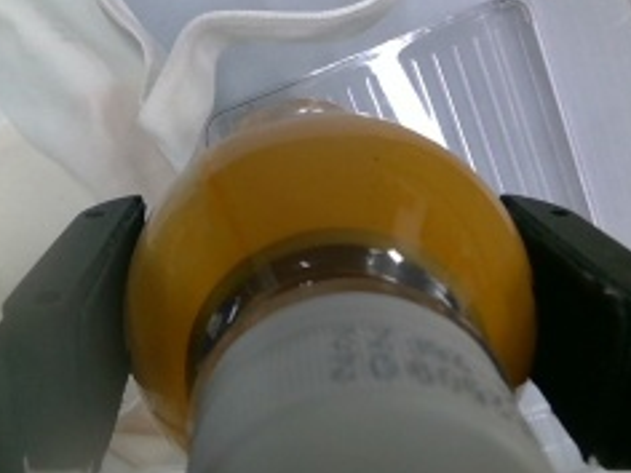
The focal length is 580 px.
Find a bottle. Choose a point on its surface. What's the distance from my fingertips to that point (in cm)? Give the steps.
Where the fingertips would meet: pixel (312, 233), depth ≈ 11.2 cm
Bottle: pixel (332, 311), depth ≈ 6.4 cm
Ahead = object depth - fingertip depth = 6.4 - 11.2 = -4.8 cm
Right of the fingertips ≈ -0.2 cm
Down from the fingertips ≈ 0.6 cm
Distance = √(ahead² + right² + down²) = √((-4.8)² + (-0.2)² + 0.6²) = 4.8 cm
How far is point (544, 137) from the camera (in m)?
0.280
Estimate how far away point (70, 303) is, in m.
0.075
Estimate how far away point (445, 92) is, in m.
0.277
